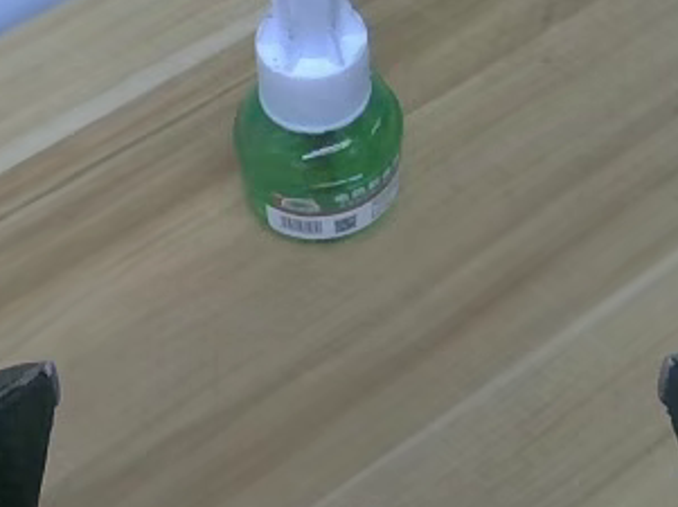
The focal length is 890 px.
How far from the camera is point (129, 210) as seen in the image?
25.9 cm

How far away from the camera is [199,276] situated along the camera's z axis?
246 millimetres

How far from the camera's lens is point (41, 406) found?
0.094 meters

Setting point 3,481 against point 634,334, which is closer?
point 3,481

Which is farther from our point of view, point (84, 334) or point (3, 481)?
point (84, 334)

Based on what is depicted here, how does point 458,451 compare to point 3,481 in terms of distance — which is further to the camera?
point 458,451

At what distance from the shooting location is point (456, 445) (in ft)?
0.721

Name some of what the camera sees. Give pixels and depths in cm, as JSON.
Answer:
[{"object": "spare liquid bottle", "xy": [323, 111], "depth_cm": 21.2}]

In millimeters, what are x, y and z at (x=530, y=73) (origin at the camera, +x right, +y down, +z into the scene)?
(59, -55, 283)

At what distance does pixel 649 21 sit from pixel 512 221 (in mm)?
92

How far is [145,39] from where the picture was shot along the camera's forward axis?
0.991ft

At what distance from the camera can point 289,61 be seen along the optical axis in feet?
0.671

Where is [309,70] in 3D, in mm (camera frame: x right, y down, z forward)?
(-7, -41, 205)

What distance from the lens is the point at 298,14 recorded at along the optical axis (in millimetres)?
198

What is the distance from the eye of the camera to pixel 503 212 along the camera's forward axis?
25.5cm

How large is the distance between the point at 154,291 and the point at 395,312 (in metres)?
0.066

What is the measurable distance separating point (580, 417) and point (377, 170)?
0.081 meters

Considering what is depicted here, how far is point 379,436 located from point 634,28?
0.525 feet
